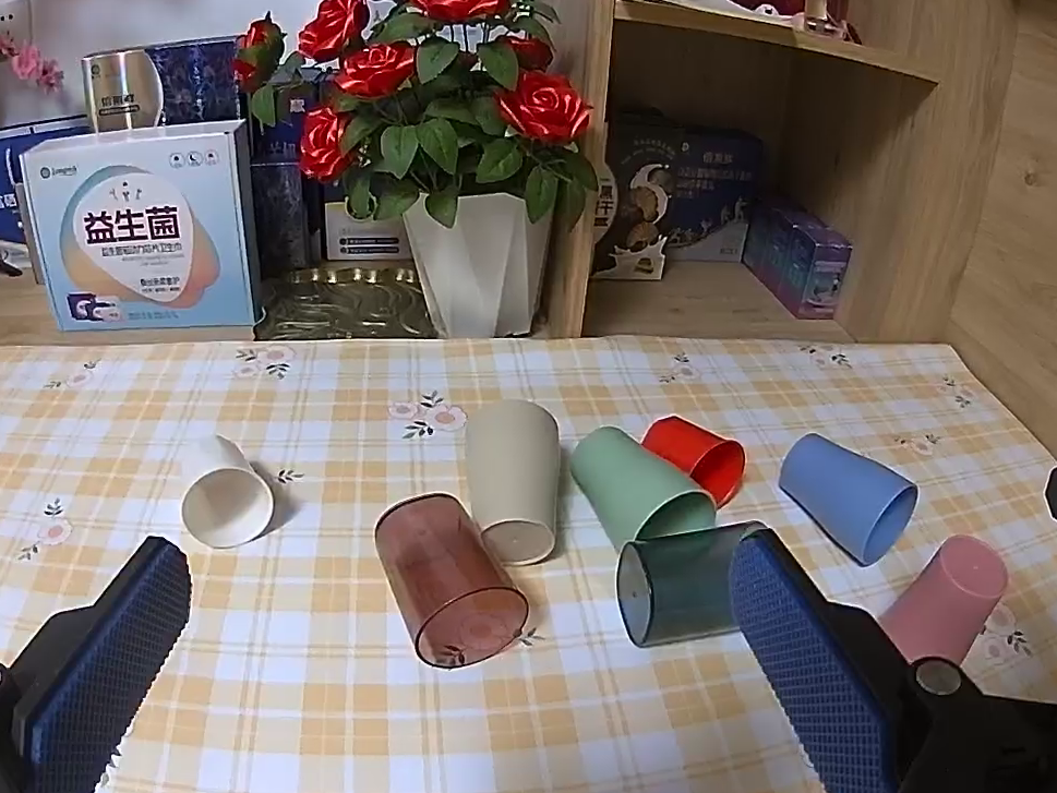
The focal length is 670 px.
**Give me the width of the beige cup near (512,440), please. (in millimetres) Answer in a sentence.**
The beige cup near (512,440) measures 63 mm across.

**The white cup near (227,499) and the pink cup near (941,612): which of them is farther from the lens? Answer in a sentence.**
Between the white cup near (227,499) and the pink cup near (941,612), the one lying at greater depth is the white cup.

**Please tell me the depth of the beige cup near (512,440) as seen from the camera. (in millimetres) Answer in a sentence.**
Relative to the camera, the beige cup near (512,440) sits at a depth of 466 mm.

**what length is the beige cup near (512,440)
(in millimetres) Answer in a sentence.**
The estimated length of the beige cup near (512,440) is 120 mm.

